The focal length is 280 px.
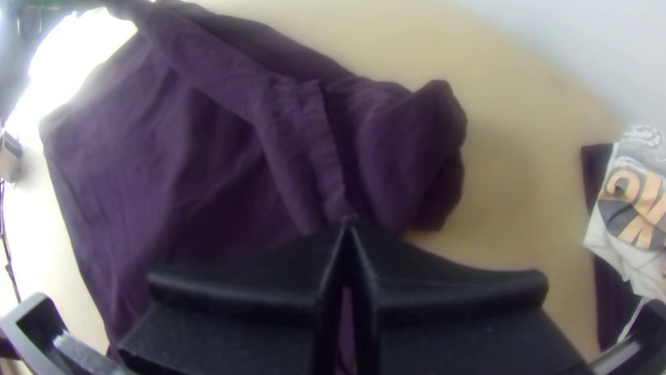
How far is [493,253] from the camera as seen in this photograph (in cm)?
20.3

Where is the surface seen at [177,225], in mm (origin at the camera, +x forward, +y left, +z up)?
(202, 124, -33)

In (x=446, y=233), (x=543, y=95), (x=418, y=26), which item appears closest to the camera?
(x=446, y=233)

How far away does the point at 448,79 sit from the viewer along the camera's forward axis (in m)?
0.269

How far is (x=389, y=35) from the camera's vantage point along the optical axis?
11.71 inches

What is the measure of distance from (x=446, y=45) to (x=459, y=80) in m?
0.059

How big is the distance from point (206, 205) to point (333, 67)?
0.572ft

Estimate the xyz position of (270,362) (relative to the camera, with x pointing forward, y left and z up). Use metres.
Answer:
(0.034, 0.009, -0.025)

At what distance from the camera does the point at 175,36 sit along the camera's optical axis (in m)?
0.234

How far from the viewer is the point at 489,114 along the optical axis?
25.1 centimetres

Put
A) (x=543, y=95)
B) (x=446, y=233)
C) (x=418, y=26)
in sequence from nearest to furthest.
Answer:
(x=446, y=233)
(x=543, y=95)
(x=418, y=26)

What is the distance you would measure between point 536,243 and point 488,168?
84 millimetres

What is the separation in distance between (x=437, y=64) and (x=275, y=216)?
0.233m

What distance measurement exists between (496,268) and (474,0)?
1.484 ft

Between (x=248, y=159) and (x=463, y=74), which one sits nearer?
(x=248, y=159)

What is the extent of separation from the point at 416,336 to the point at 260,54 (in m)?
0.289

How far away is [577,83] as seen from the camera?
0.268 m

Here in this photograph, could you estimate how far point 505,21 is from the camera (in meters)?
0.369

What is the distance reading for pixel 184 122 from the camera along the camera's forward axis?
24.5cm

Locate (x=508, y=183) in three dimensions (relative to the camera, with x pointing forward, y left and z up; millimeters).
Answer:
(223, -160, 0)

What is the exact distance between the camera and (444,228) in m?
0.213

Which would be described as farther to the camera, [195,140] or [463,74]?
[463,74]

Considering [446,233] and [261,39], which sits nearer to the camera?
[446,233]
